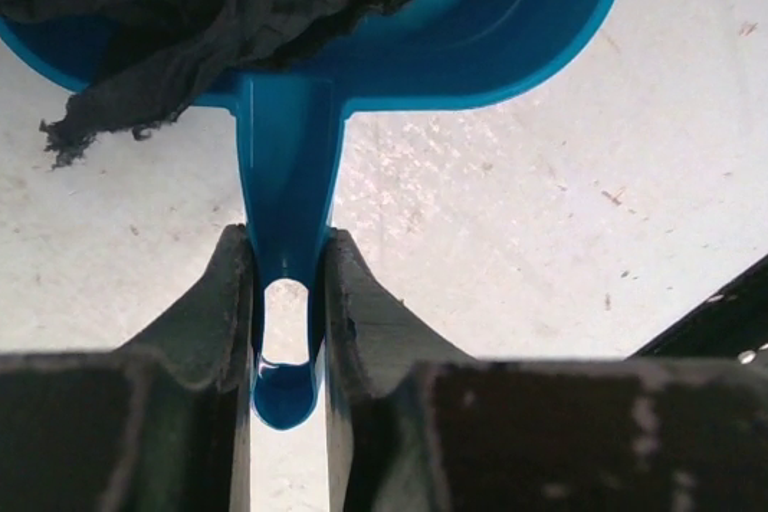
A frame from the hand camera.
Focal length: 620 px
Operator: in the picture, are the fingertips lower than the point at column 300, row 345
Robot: no
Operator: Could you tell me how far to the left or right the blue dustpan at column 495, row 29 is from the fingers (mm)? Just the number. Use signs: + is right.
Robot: +39
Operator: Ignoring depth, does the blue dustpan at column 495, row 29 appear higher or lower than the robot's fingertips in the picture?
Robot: higher
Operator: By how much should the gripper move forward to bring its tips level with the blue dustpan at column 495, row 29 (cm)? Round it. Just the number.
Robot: 2
